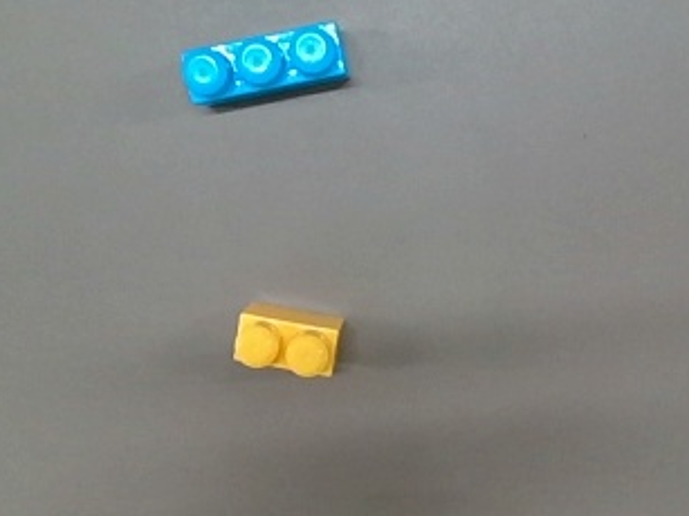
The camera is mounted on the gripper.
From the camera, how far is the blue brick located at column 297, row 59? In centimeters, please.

~51 cm

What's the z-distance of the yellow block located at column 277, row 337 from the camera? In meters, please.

~0.54 m

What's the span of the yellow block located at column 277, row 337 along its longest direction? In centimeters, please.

~6 cm

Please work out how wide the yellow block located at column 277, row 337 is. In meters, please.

~0.04 m

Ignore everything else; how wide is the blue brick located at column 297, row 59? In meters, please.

~0.03 m

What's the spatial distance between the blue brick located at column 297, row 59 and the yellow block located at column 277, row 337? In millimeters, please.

~168 mm

